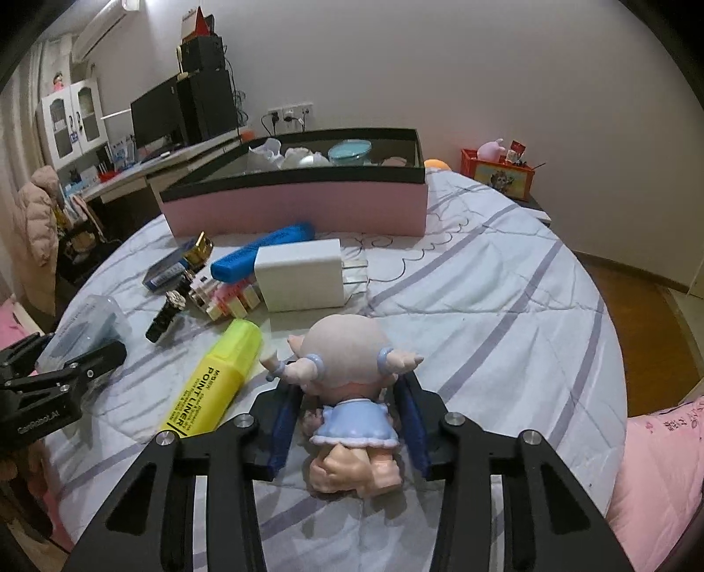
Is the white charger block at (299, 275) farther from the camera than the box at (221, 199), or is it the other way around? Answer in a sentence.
That's the box.
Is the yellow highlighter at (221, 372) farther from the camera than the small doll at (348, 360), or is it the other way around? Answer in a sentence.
That's the yellow highlighter.
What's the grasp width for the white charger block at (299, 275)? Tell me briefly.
About 4.7 cm.
